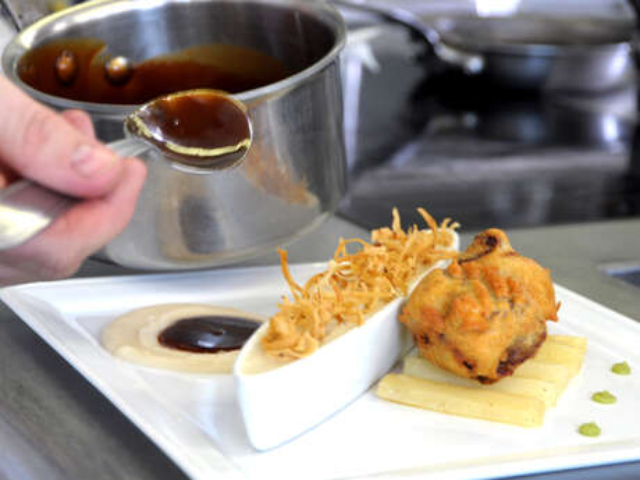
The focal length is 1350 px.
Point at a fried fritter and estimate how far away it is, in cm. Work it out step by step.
Position in the image: (482, 310)
Opposite edges: (420, 354), (546, 269)
Size in the image = √((546 − 420)² + (354 − 269)²) = 152 px
Actual size ≈ 6.7 cm
Distance = focal length × actual size / size in the image = 1350 × 6.7 / 152 = 59.5 cm
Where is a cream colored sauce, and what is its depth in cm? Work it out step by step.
Position in the image: (157, 355)
Opposite edges: (102, 336), (263, 320)
Size in the image = √((263 − 102)² + (336 − 320)²) = 162 px
Actual size ≈ 7.7 cm
Distance = focal length × actual size / size in the image = 1350 × 7.7 / 162 = 64.2 cm
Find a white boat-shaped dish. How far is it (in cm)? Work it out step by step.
Position in the image: (320, 374)
Opposite edges: (245, 422), (457, 249)
Size in the image = √((457 − 245)² + (422 − 249)²) = 274 px
Actual size ≈ 11.5 cm
Distance = focal length × actual size / size in the image = 1350 × 11.5 / 274 = 56.7 cm
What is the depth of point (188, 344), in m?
0.633
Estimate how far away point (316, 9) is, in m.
0.721
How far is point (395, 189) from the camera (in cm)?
92.4
